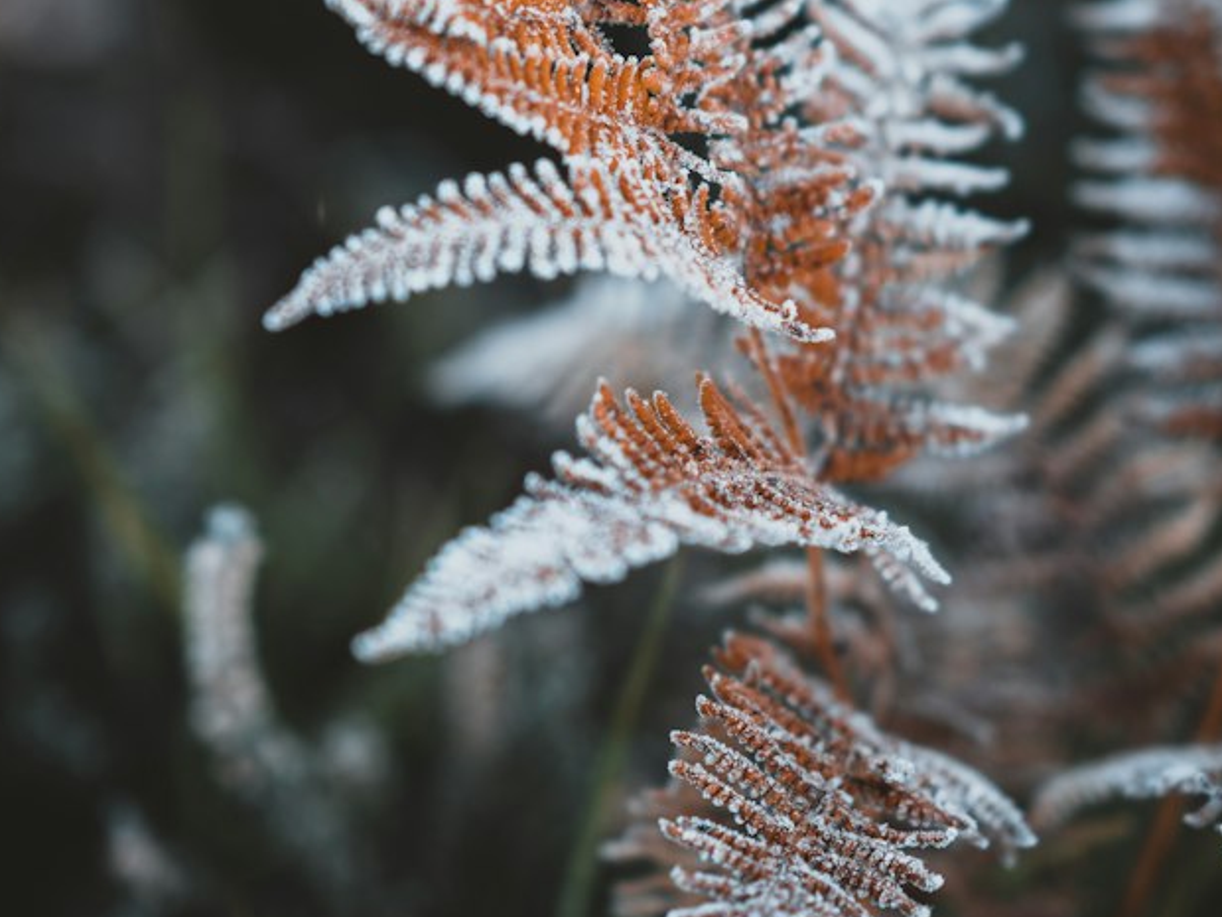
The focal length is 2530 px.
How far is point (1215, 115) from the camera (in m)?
0.400
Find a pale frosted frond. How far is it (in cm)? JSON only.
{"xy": [911, 141], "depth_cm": 35.9}
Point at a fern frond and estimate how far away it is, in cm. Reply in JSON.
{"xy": [570, 22], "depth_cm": 32.8}
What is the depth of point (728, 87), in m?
0.339
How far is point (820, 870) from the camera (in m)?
0.319
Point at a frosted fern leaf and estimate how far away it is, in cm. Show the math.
Location: (645, 519)
Opposite edges: (361, 637), (893, 519)
Span in the image = √((893 - 361)² + (637 - 519)²) = 545 px
True span ≈ 6.8 cm
Depth = focal length × true span / span in the image = 2530 × 6.8 / 545 = 31.6 cm
